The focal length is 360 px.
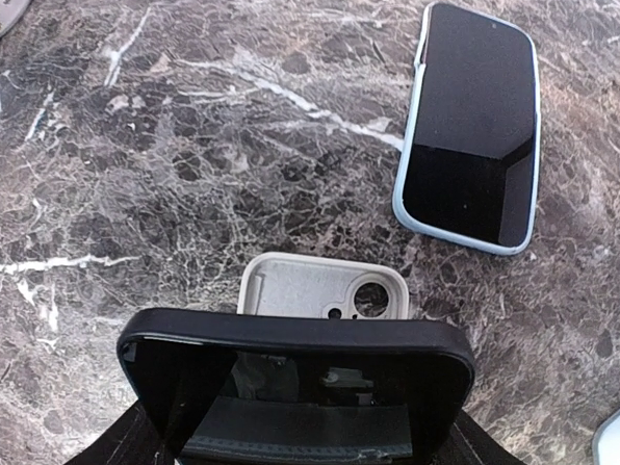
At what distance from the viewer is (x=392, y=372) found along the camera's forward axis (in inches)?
2.45

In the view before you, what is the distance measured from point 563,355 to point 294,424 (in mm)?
168

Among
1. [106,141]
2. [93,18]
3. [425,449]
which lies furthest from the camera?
[93,18]

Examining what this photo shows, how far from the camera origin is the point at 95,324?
0.164 meters

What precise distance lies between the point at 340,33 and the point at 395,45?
0.034m

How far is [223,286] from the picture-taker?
16.7cm

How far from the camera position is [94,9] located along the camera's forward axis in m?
0.206

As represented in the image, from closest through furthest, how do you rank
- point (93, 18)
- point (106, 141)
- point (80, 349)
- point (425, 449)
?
point (425, 449) < point (80, 349) < point (106, 141) < point (93, 18)

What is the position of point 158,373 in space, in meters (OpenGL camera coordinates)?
(-0.030, -0.029, -0.064)

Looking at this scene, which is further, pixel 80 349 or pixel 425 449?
pixel 80 349

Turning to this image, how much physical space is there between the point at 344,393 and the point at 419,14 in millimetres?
226

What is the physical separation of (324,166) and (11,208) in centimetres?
20.4

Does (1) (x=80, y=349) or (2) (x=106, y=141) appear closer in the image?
(1) (x=80, y=349)

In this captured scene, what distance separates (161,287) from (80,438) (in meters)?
0.109

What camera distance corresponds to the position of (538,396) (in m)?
0.153

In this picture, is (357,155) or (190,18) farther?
(190,18)

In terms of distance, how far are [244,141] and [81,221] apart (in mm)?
105

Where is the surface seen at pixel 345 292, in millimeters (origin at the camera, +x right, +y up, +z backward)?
(17, -28, -166)

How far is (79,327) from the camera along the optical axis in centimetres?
16.4

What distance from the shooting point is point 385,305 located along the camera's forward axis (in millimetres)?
164

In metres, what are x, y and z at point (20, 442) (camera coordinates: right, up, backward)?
(-0.186, -0.139, -0.149)

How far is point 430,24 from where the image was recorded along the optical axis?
17.9 centimetres

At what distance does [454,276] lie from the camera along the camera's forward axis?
0.166 m
